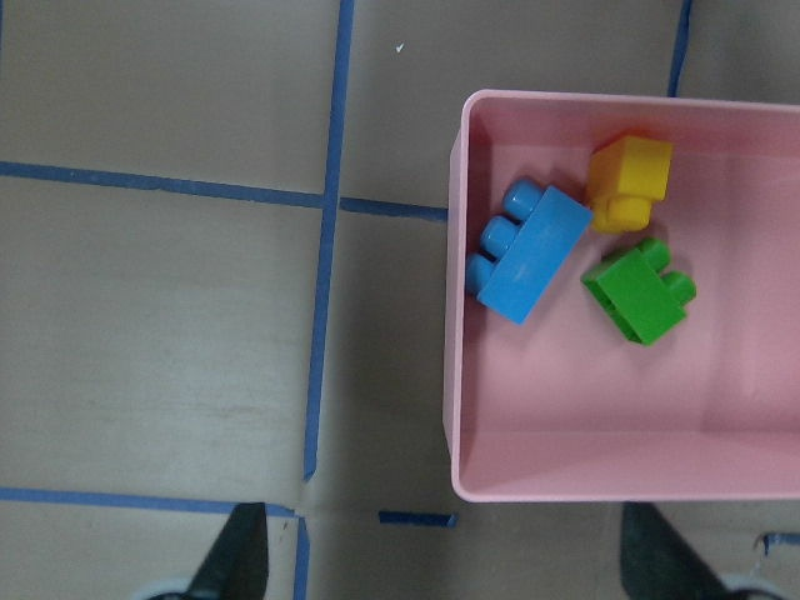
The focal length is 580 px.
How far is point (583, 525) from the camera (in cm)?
46.2
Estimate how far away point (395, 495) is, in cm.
44.7
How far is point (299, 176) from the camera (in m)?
0.418
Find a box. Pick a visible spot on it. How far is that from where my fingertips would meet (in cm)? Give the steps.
Where the fingertips would meet: at (448, 510), depth ≈ 16.0 cm
Box: at (458, 311), depth ≈ 33.9 cm
Forward = object depth - fingertip depth = 33.9 - 16.0 = 17.9 cm
Right of the fingertips ≈ 2.0 cm
Down from the fingertips ≈ -5.2 cm
Straight-line distance = √(forward² + right² + down²) = √(17.9² + 2.0² + (-5.2)²) = 18.7 cm
